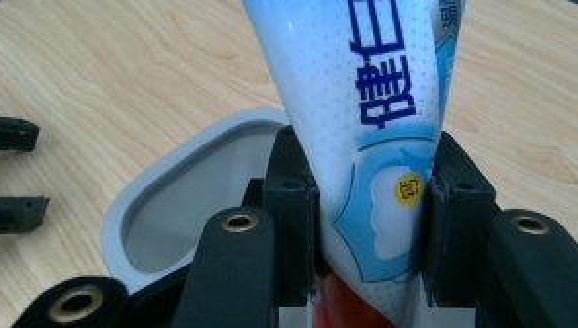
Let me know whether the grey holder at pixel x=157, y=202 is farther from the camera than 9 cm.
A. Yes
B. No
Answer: A
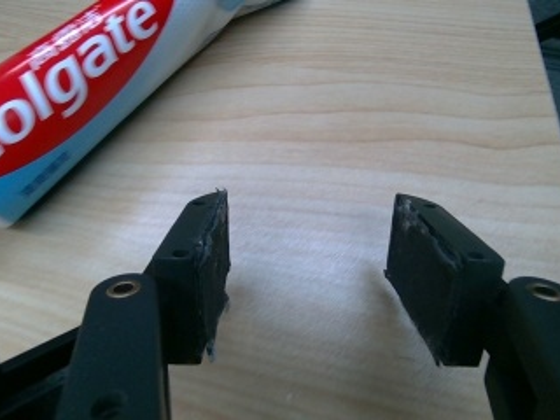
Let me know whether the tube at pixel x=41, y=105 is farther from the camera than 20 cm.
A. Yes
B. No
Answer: B
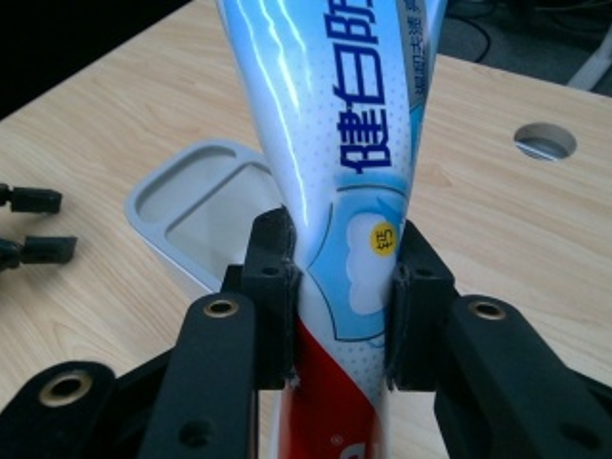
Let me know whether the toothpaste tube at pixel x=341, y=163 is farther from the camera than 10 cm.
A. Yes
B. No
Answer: B
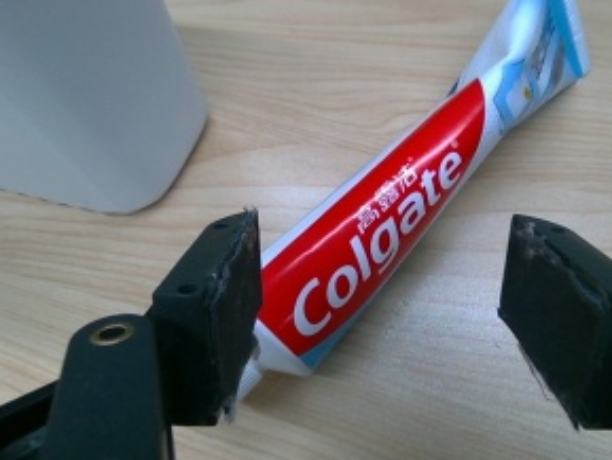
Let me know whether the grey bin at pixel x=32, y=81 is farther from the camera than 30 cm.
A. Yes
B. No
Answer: B
